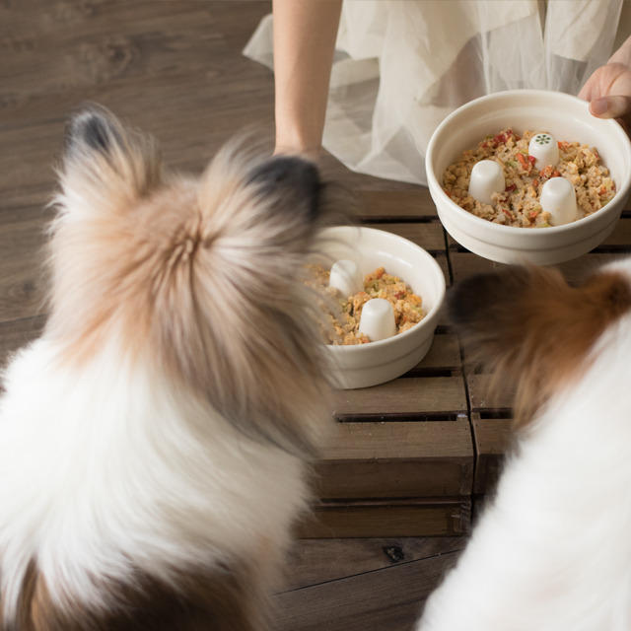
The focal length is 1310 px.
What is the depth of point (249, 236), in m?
0.829
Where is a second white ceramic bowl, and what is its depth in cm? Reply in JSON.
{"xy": [408, 271], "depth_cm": 113.0}
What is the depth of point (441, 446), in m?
1.081
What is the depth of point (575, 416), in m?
0.806
